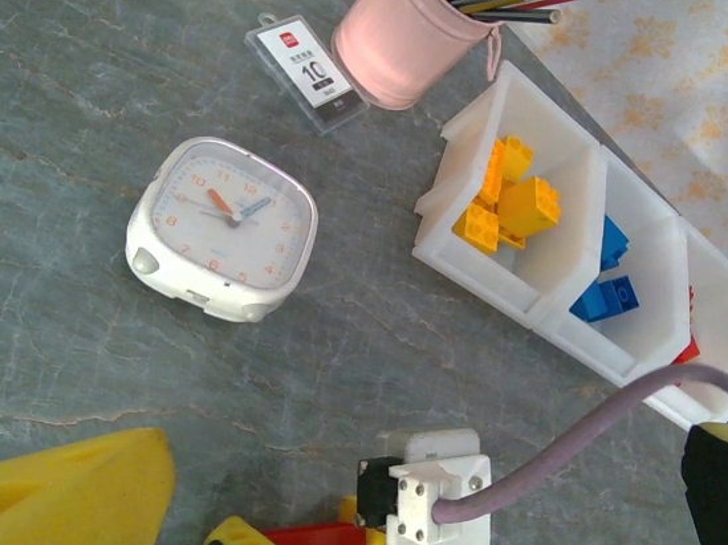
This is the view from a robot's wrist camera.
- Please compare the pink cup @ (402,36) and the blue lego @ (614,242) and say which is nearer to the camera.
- the pink cup
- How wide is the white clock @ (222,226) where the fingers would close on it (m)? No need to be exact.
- 0.09 meters
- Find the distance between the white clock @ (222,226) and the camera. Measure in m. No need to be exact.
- 0.29 meters
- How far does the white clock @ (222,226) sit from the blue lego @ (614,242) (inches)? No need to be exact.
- 13 inches
